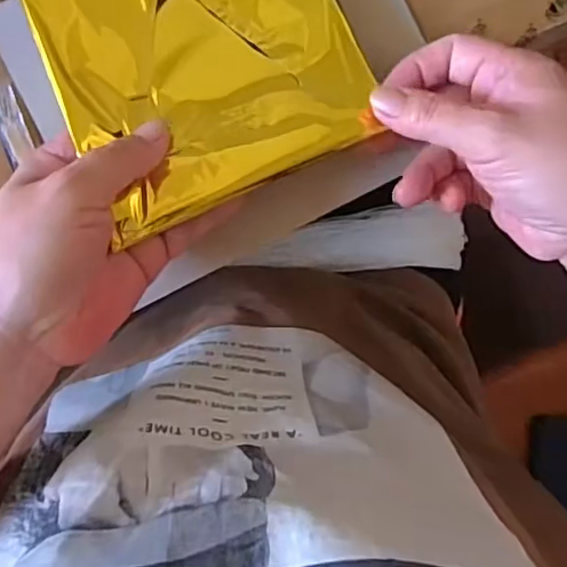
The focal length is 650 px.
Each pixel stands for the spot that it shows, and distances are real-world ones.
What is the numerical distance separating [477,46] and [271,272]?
24.0cm

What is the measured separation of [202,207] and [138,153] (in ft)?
0.136

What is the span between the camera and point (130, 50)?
276 millimetres

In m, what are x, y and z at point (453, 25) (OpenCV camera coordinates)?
(0.086, -0.133, 0.321)

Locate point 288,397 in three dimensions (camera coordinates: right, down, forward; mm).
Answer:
(1, 53, 336)

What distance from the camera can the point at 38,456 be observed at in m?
0.315

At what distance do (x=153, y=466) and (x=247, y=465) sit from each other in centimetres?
3.8

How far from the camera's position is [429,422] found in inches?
13.31

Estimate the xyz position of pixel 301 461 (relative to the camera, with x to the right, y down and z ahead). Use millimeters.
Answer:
(5, 68, 277)

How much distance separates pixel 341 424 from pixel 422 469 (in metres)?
0.040

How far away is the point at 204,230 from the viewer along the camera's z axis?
29.4cm

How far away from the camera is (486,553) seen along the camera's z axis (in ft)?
0.787

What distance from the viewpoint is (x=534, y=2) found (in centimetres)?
32.5

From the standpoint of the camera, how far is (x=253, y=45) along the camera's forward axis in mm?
286

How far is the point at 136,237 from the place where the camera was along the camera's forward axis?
0.275 m

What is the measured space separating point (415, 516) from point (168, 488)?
0.091 m

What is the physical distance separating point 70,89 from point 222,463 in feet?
0.559

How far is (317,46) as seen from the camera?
0.945ft
